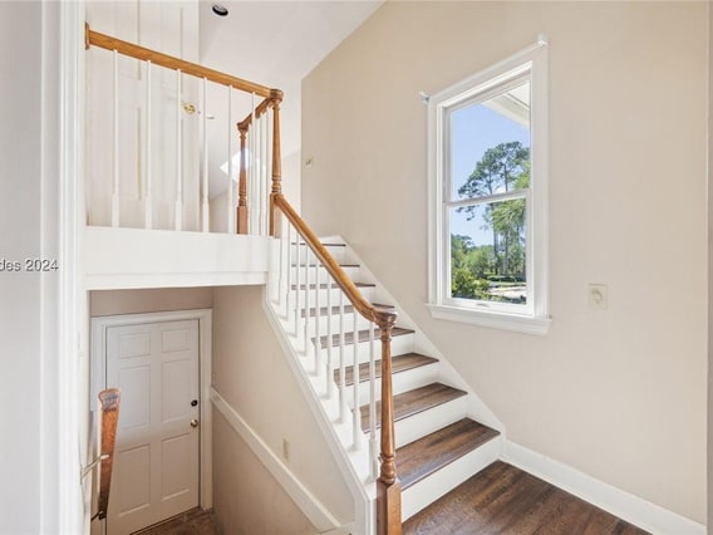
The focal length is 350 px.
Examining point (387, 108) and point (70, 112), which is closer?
point (70, 112)

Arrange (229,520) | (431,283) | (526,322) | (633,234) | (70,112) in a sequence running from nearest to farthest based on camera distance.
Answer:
(70,112) < (633,234) < (526,322) < (431,283) < (229,520)

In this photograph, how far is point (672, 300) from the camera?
5.17 ft

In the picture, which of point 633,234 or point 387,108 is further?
point 387,108

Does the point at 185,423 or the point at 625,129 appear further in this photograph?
the point at 185,423

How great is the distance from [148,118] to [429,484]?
2.35 metres

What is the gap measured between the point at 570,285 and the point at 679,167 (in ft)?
2.32

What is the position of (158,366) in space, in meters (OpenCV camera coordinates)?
(-1.92, 0.96, 3.47)

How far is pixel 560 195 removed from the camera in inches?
76.5

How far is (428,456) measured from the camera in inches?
77.2

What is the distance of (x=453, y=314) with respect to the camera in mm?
2484

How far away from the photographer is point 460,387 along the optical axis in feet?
8.06

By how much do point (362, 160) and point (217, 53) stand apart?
197cm

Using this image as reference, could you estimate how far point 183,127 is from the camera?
106 inches

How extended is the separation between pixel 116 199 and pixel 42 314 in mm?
1629

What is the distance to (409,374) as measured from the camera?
2.45 m

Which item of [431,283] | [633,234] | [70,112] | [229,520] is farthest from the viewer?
[229,520]

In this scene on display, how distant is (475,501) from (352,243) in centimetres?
236

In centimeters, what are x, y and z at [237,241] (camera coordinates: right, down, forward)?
(-75, -16, 226)

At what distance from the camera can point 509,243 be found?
2.23 metres

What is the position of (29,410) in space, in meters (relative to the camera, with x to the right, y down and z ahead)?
(-0.47, 0.21, 0.52)

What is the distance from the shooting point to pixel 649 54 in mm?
1636

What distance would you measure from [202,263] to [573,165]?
7.14 feet
